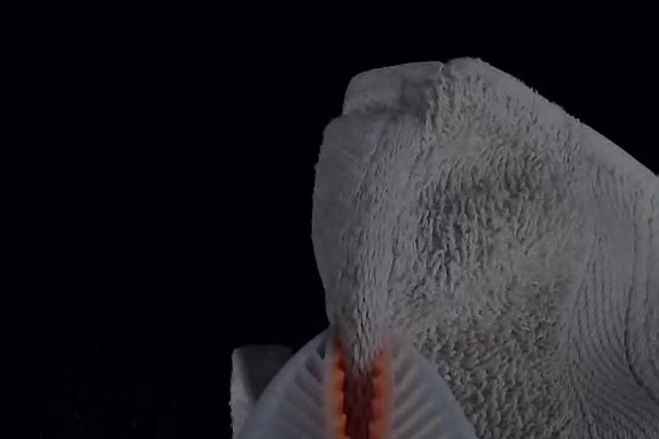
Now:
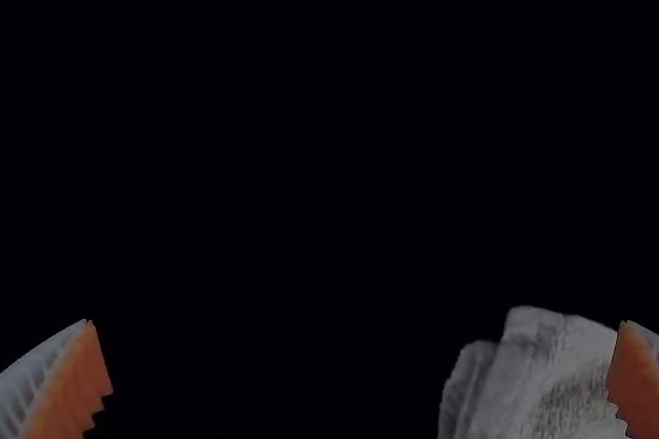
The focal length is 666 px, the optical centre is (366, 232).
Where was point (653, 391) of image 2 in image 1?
on the gripper
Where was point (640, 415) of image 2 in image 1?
on the gripper
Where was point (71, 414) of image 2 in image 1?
on the gripper
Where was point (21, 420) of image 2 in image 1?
on the gripper
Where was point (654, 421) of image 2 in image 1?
on the gripper
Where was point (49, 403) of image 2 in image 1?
on the gripper
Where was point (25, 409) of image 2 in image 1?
on the gripper
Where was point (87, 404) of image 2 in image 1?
on the gripper
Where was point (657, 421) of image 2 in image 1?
on the gripper
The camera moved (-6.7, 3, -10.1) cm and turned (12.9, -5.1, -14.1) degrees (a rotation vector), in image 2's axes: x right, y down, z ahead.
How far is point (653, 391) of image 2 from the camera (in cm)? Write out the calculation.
In image 1: it moves with the camera, so can't triangulate
Depth ≈ 10.5 cm
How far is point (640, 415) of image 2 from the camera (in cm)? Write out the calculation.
In image 1: it moves with the camera, so can't triangulate
Depth ≈ 11.0 cm
